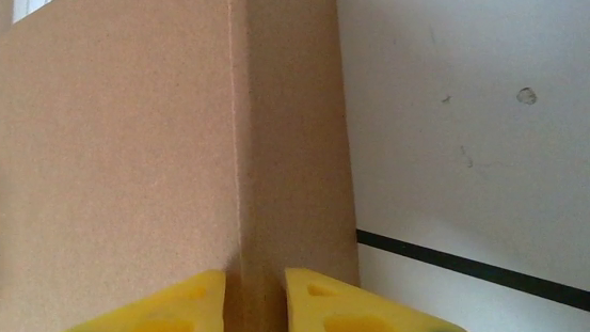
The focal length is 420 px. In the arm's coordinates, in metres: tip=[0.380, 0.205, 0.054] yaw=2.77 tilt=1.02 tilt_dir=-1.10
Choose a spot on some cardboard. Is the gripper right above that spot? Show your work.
Cardboard: pixel (164, 142)
Where the gripper would land: (257, 292)
Gap right in the image ≈ -0.023 m
Gap up in the image ≈ 0.035 m
Image right, in the arm's axes = (cos(yaw), sin(yaw)) = (cos(2.77), sin(2.77)) = (-0.932, 0.363)
Image up, in the arm's axes = (-sin(yaw), cos(yaw)) = (-0.363, -0.932)
Move = gap right × image right + gap up × image up = -0.023 × (-0.932, 0.363) + 0.035 × (-0.363, -0.932) = (0.009, -0.041) m
Goal = tip + move = (0.380, 0.205) + (0.009, -0.041) = (0.389, 0.164) m
Length of the move = √(0.009² + (-0.041)²) = 0.042 m
Lined up (within 0.02 m)? 0.042 ≥ 0.02, so no
